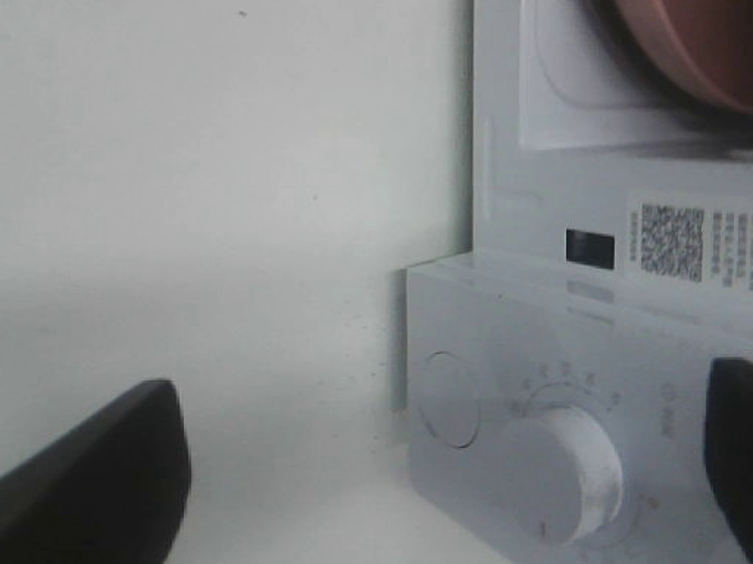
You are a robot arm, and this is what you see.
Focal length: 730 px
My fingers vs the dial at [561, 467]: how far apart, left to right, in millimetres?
Right: 36 millimetres
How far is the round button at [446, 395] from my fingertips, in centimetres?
Around 13.3 centimetres
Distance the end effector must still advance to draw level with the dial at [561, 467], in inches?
Around 2.7 inches
